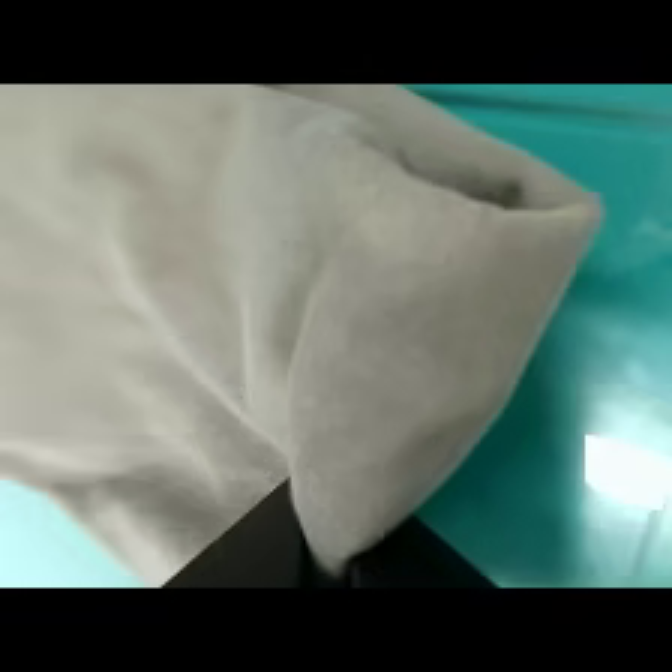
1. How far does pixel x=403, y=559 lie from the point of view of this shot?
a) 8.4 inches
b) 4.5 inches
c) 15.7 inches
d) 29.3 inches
b
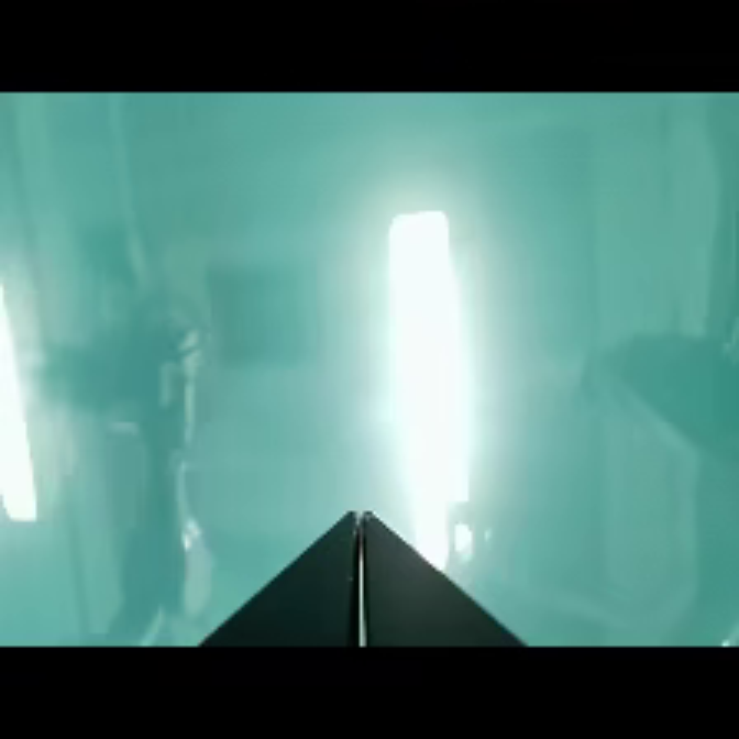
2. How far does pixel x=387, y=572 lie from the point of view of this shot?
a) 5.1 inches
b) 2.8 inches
a
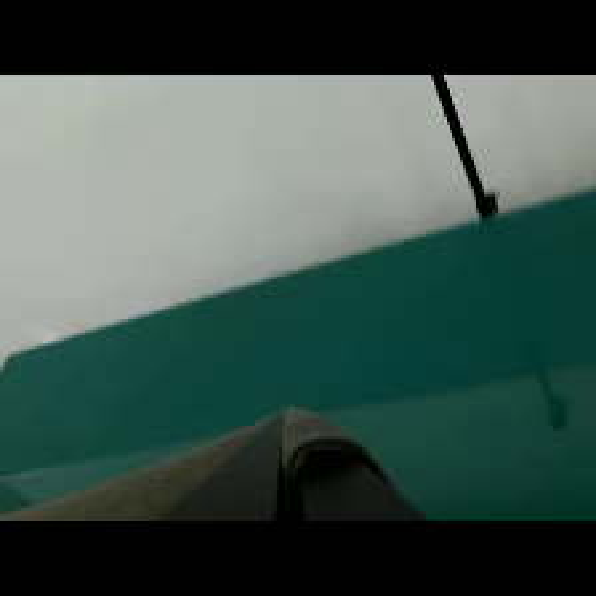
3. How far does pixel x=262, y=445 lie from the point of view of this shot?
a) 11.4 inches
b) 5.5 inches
b
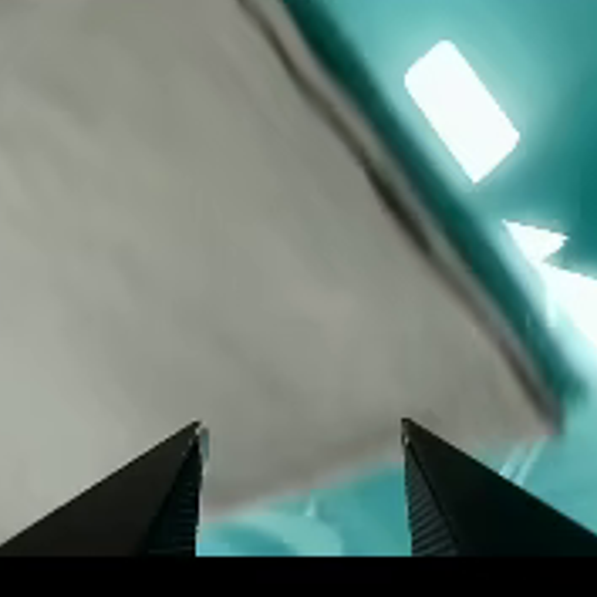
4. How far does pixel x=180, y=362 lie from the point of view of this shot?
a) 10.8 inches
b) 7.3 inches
a
